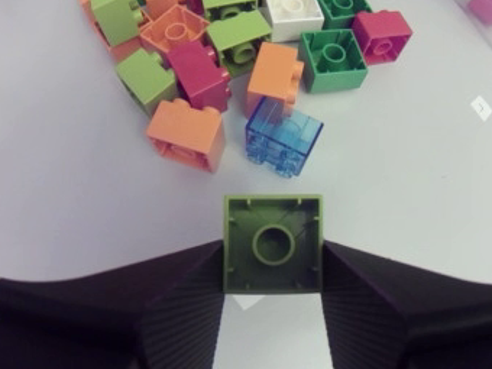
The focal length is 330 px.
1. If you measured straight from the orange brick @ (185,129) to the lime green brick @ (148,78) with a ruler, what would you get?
Around 4 centimetres, point to point.
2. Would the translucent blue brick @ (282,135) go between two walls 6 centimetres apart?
yes
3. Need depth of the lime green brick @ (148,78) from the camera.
About 15 centimetres.
